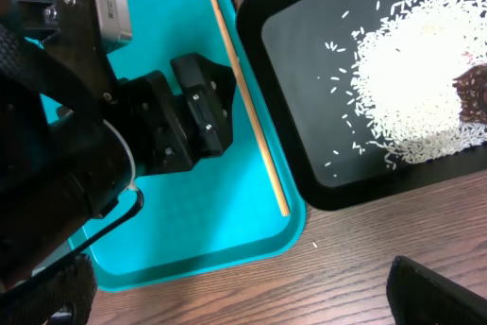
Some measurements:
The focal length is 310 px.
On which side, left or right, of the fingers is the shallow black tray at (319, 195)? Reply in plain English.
With the gripper as reference, the shallow black tray at (319, 195) sits to the right.
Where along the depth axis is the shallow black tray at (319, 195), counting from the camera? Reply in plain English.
In this image, the depth of the shallow black tray at (319, 195) is roughly 28.0 centimeters.
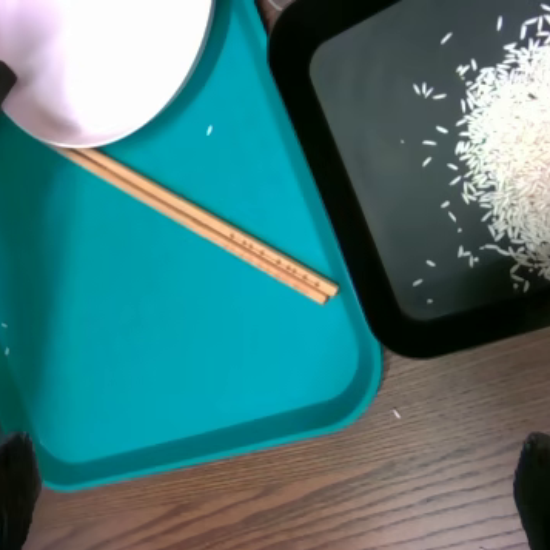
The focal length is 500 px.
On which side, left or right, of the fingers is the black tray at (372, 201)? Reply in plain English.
With the gripper as reference, the black tray at (372, 201) sits to the right.
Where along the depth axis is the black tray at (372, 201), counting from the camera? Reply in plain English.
In this image, the depth of the black tray at (372, 201) is roughly 28.0 centimeters.
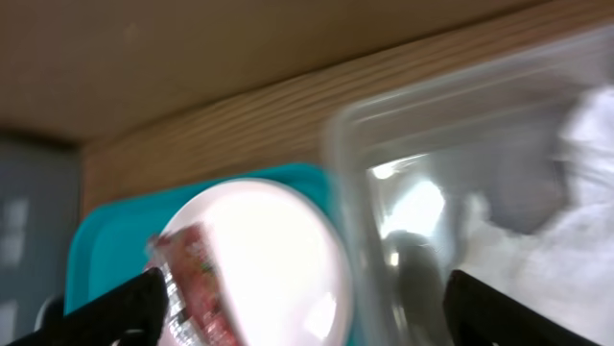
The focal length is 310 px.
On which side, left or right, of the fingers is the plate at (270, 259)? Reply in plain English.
With the gripper as reference, the plate at (270, 259) sits to the left.
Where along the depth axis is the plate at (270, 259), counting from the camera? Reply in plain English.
In this image, the depth of the plate at (270, 259) is roughly 27.4 centimeters.
